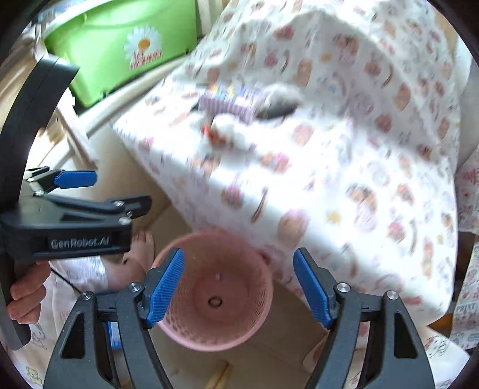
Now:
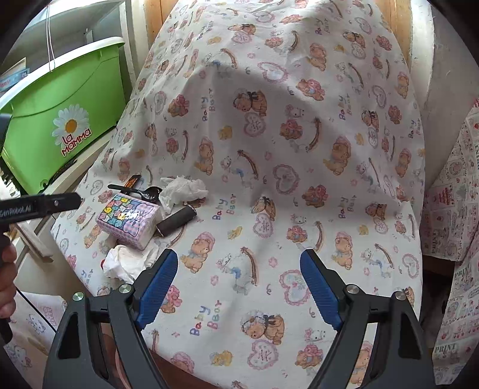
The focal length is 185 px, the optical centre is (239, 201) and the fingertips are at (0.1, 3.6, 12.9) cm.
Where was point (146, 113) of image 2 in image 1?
[243, 35]
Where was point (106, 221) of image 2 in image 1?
[212, 98]
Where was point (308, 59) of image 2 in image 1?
[384, 29]
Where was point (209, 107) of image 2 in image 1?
[313, 37]
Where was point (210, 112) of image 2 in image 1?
[313, 41]
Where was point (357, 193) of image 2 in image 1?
[412, 130]
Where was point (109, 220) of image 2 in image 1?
[216, 97]
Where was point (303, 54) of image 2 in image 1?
[381, 24]
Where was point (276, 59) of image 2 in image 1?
[362, 21]
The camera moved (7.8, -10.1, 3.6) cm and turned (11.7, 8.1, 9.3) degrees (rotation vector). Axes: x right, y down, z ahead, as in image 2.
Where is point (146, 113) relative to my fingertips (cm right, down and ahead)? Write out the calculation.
Same point in image 1: (243, 35)
Lens distortion: too large to triangulate
Depth by eye ≈ 24.4 cm
Right of the camera ≈ -14.9 cm
Down from the camera ≈ -14.2 cm
Offset = (right, down, depth) - fingertips = (-14.9, -14.2, 24.4) - (0.1, 3.6, 12.9) = (-15.0, -17.8, 11.5) cm
If I closed now, would that point be between the fingertips? no
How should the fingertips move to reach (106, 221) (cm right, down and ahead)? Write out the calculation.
Same point in image 1: (212, 98)
Lens distortion: too large to triangulate
Depth by eye ≈ 17.2 cm
Right of the camera ≈ -15.4 cm
Down from the camera ≈ 2.3 cm
Offset = (right, down, depth) - fingertips = (-15.4, 2.3, 17.2) - (0.1, 3.6, 12.9) = (-15.5, -1.3, 4.3) cm
If I closed now, would that point be between the fingertips? no
